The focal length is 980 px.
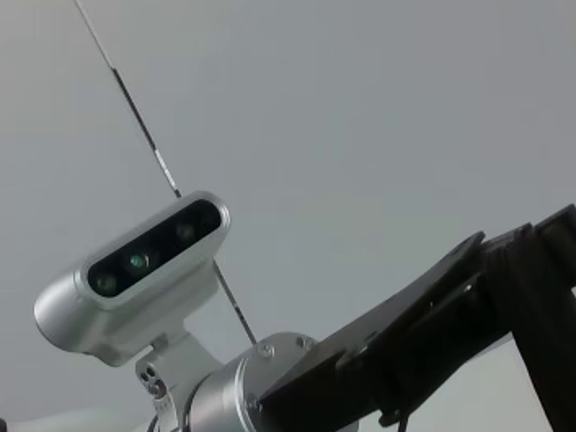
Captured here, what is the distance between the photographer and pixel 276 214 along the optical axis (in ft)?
2.695

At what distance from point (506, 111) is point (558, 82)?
1.96 inches

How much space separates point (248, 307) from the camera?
830 mm

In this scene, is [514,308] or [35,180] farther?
[35,180]

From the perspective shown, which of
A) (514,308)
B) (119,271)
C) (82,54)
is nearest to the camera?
(514,308)

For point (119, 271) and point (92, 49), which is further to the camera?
point (92, 49)

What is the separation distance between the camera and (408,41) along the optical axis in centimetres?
81.4

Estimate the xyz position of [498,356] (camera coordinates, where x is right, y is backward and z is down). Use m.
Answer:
(0.177, -0.829, 0.118)

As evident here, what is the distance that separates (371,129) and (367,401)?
0.498 metres

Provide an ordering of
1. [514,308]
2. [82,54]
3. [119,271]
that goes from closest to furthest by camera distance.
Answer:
[514,308]
[119,271]
[82,54]

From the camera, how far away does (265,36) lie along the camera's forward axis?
2.619ft

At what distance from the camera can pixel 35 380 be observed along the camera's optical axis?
813 mm

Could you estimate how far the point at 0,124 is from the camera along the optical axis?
77.9 centimetres

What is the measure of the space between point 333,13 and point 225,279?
235 mm

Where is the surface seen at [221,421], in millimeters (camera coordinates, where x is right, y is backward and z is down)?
(-26, -381, 80)

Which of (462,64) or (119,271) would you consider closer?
(119,271)

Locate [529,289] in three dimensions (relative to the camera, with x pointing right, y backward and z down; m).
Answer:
(0.065, -0.266, 0.020)

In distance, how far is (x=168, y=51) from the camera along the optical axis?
31.10 inches

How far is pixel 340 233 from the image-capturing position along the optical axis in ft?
2.727

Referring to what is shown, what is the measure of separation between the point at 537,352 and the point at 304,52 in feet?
1.879

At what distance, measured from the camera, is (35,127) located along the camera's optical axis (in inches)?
30.83

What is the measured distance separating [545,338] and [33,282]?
60.8cm

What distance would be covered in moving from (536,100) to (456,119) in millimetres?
70
